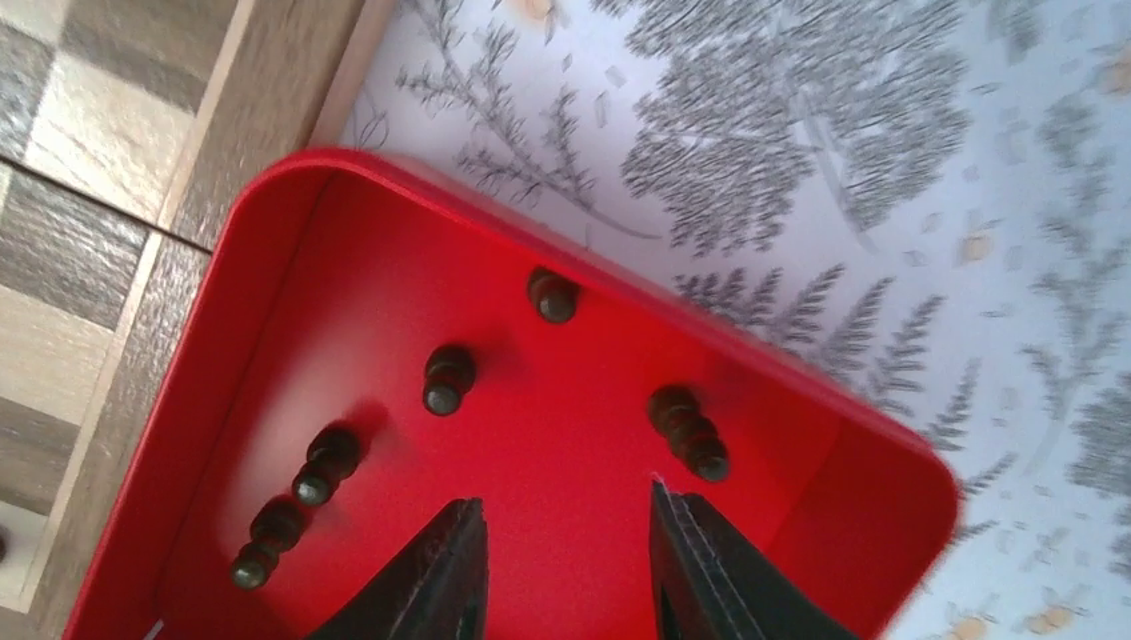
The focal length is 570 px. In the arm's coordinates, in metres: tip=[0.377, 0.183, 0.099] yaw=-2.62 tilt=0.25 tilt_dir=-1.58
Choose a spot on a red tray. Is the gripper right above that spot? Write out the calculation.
Red tray: at (371, 267)
Spot straight below the gripper: (546, 372)
Gap right in the picture ≈ -0.050 m
Gap up in the picture ≈ 0.035 m
Picture right, in the arm's axes = (cos(yaw), sin(yaw)) = (cos(-2.62), sin(-2.62)) = (-0.867, -0.498)
Picture up, in the arm's axes = (-sin(yaw), cos(yaw)) = (0.498, -0.867)
Move = gap right × picture right + gap up × picture up = -0.050 × (-0.867, -0.498) + 0.035 × (0.498, -0.867) = (0.061, -0.005) m
Target = tip + move = (0.377, 0.183) + (0.061, -0.005) = (0.438, 0.178) m
Length of the move = √(0.061² + (-0.005)²) = 0.061 m
Lined up (within 0.02 m)? 0.061 ≥ 0.02, so no
